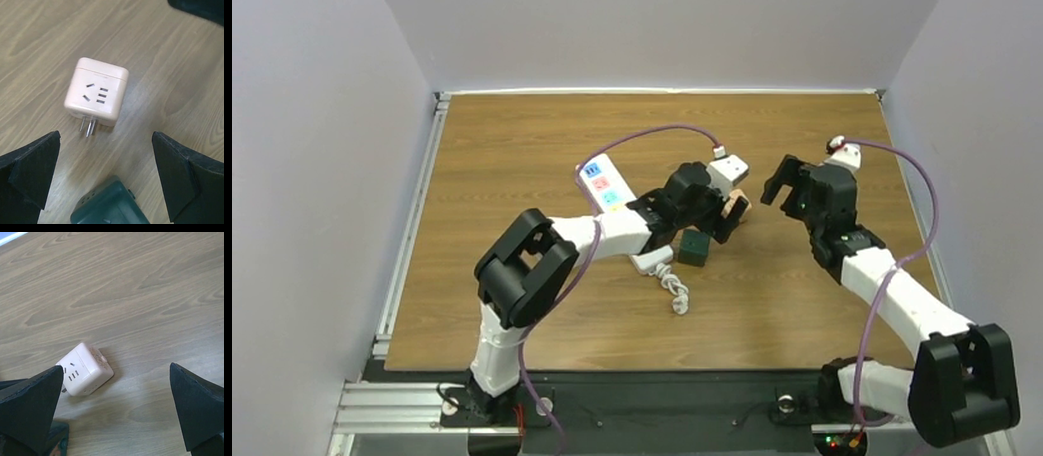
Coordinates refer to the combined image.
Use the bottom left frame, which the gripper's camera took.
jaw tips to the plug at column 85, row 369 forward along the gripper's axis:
5.3 cm
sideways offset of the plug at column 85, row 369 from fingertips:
4.4 cm to the left
